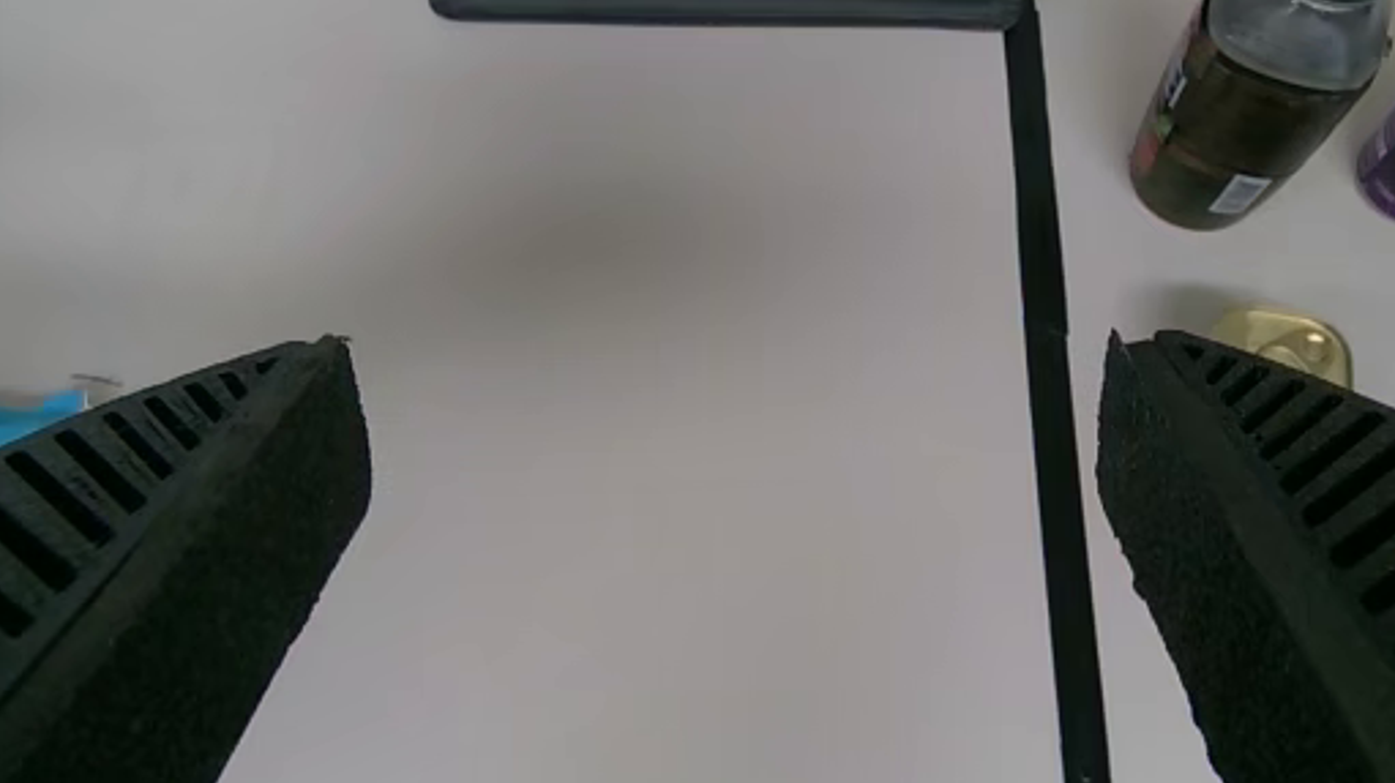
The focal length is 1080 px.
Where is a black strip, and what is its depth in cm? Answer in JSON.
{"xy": [1030, 121], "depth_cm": 52.3}
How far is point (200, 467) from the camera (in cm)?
8.7
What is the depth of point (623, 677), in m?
0.413
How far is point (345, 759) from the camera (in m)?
0.399
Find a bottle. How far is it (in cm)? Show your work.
Pixel: (1284, 45)
Edge pixels: (1193, 16), (1357, 96)
Size in pixels = √((1357 − 1193)² + (96 − 16)²) = 182 px
True size ≈ 6.7 cm
Depth = focal length × true size ÷ size in pixels = 1080 × 6.7 ÷ 182 = 39.8 cm
